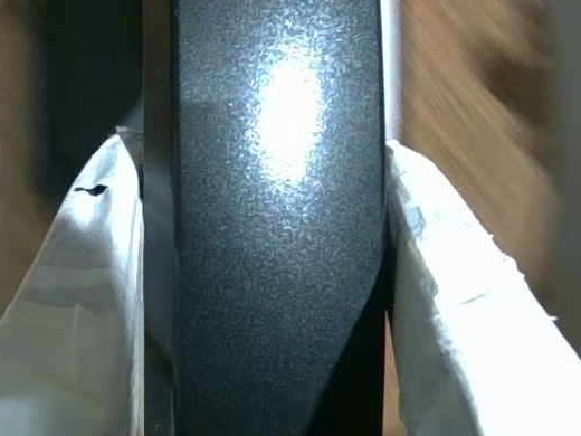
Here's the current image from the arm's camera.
| the surface at (342, 204) ↔ the surface at (358, 264) distance | 8 mm |
| the surface at (17, 32) ↔ the surface at (286, 225) distance | 218 mm |
| the surface at (364, 252) ↔ the surface at (196, 276) distance | 21 mm |
| the surface at (286, 225) z-depth | 89 mm |
| sensor-to-surface at (196, 276) distance | 88 mm |
| more distant: the surface at (342, 204) or the surface at (17, 32) | the surface at (17, 32) |
